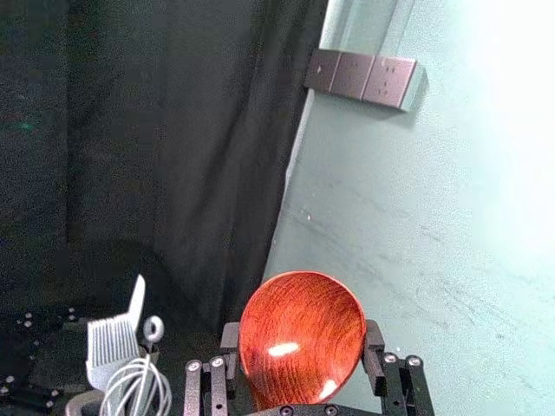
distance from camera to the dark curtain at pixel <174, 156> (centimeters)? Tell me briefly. Around 79.5 cm.
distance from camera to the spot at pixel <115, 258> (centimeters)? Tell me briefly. Around 77.9 cm.
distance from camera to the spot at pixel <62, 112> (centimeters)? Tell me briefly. Around 64.6 cm.
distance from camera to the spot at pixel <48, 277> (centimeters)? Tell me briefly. Around 66.9 cm.
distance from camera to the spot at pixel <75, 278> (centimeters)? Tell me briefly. Around 68.5 cm.
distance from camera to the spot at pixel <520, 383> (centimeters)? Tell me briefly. Around 53.0 cm.
